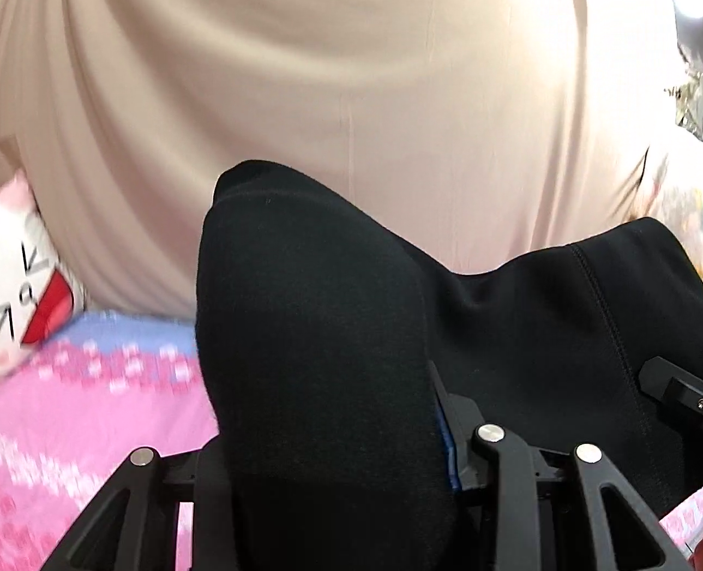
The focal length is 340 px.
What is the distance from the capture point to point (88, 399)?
412 mm

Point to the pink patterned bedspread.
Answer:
(82, 419)

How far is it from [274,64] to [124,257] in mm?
444

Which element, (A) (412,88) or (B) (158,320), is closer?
(A) (412,88)

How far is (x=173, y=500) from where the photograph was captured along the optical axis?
0.066 metres

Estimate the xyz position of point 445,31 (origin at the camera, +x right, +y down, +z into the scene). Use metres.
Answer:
(0.134, -0.374, 0.374)

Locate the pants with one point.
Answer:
[529,321]

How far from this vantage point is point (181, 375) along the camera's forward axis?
516 mm

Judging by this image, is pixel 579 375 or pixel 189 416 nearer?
pixel 579 375

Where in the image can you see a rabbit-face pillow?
(5,283)

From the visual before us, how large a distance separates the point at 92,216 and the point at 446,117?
0.644 metres

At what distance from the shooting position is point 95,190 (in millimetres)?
453

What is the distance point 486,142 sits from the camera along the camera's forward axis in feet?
1.583

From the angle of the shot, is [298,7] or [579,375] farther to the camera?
[298,7]

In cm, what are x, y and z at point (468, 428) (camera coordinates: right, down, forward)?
(3.3, 4.1, 8.6)

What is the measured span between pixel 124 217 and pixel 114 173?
0.084 m

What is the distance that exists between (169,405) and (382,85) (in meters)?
0.574

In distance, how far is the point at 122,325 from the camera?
2.010ft

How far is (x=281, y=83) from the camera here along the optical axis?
38.4 centimetres

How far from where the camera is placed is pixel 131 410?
0.420 meters
